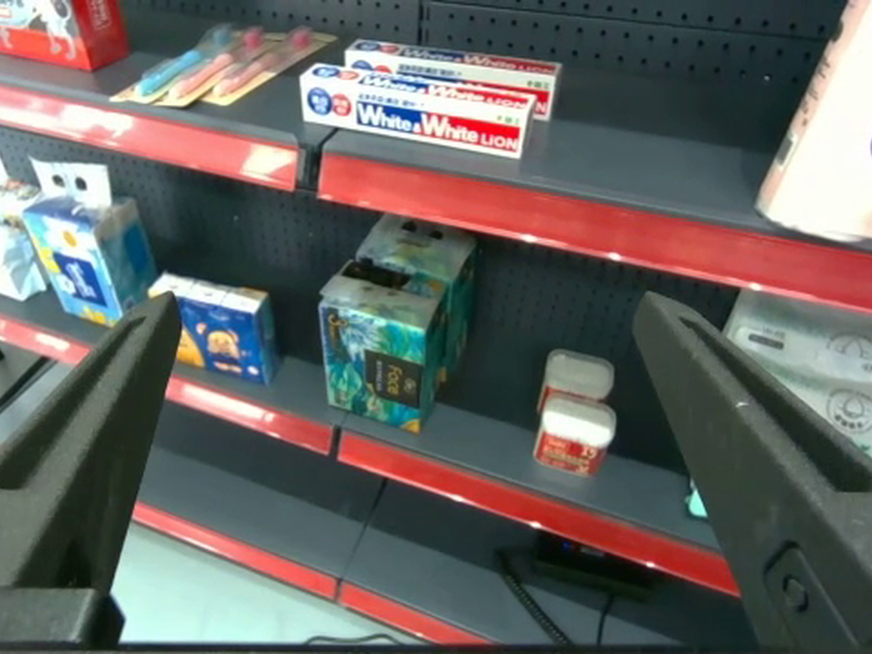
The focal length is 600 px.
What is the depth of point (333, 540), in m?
1.001
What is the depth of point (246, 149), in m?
0.539
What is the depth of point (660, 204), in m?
0.447
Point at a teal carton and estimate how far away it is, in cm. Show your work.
Pixel: (380, 320)
Edge pixels: (322, 333), (440, 357)
Size in pixels = √((440 − 322)² + (357 − 333)²) = 120 px
Real size ≈ 14.1 cm
Depth = focal length × real size / size in pixels = 600 × 14.1 / 120 = 70.5 cm
